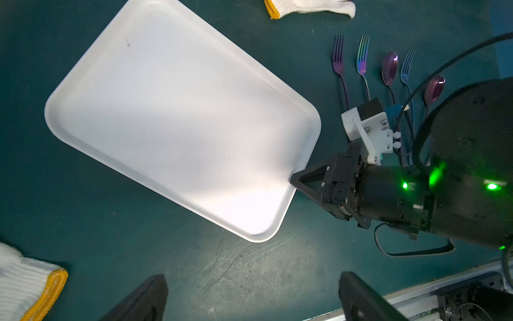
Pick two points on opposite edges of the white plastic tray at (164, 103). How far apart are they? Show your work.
Physical size ≈ 22.4 cm
Edges: (149, 188), (230, 41)
Size in pixels = √((230 − 149)² + (188 − 41)²) = 168 px
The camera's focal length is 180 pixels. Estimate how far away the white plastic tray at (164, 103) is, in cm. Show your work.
Depth = focal length × physical size / size in pixels = 180 × 22.4 / 168 = 24.0 cm
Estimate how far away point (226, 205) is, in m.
0.25
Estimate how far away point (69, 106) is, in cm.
20.8
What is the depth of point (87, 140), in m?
0.21
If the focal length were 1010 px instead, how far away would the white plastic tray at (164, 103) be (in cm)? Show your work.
Depth = focal length × physical size / size in pixels = 1010 × 22.4 / 168 = 134.7 cm
